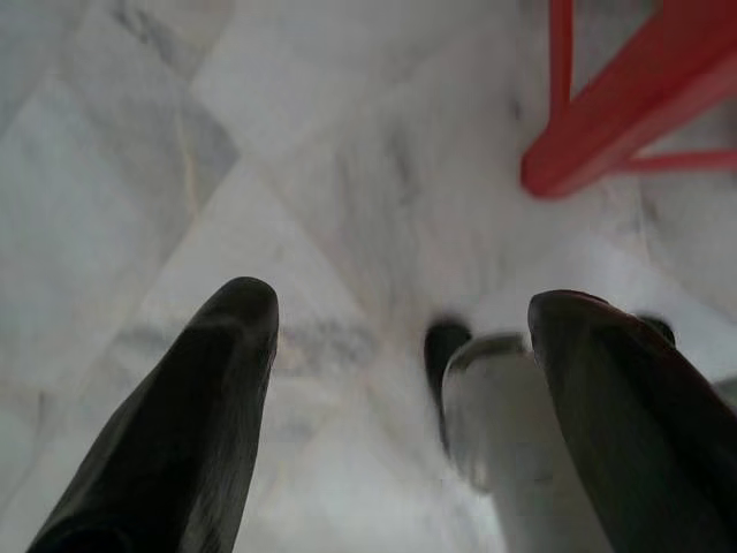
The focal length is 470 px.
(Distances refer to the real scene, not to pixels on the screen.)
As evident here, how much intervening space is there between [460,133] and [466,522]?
1.731ft

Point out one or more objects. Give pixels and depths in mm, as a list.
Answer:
- stool leg (622,121): 398 mm

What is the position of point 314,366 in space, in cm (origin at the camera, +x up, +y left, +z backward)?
(-12.9, 7.6, -65.2)

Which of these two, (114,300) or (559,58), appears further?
(114,300)

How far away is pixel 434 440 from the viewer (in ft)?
2.08

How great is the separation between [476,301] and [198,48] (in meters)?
0.53

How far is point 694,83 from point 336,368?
1.637 feet

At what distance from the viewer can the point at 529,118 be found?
2.023 feet

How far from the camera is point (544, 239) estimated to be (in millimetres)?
616

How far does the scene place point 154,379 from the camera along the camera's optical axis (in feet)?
0.21

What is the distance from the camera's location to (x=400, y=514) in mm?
644

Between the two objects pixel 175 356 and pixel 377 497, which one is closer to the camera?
pixel 175 356

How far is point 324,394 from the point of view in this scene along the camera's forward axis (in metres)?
0.65

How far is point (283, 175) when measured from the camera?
2.149 ft

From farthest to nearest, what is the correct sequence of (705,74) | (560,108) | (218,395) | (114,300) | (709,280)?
1. (114,300)
2. (709,280)
3. (560,108)
4. (705,74)
5. (218,395)

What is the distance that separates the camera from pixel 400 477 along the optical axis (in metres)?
0.64

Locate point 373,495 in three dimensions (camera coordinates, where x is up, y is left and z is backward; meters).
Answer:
(-0.307, -0.006, -0.647)

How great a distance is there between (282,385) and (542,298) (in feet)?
1.97
